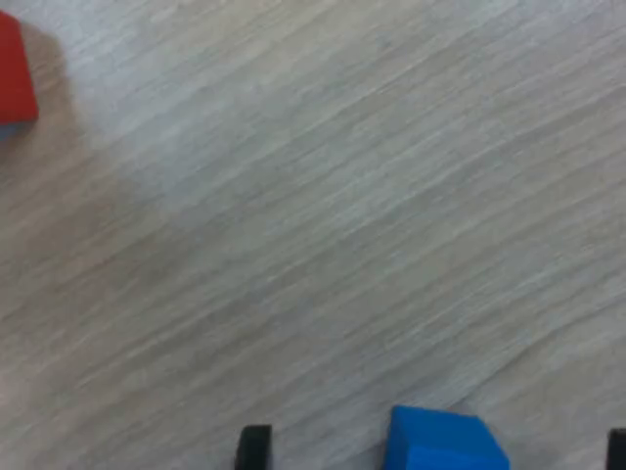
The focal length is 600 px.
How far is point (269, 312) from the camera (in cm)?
16.6
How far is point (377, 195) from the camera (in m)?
0.162
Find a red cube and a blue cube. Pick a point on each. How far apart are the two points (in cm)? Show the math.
Red cube: at (18, 102), depth ≈ 14.7 cm
Blue cube: at (428, 440), depth ≈ 15.4 cm
Difference in the image plane ≈ 13.2 cm
Depth difference = 15.4 - 14.7 = 0.7 cm
Total distance = sqrt(difference in the image plane^2 + depth difference^2) = sqrt(13.2^2 + 0.7^2) = 13.2 cm
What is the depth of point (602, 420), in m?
0.172
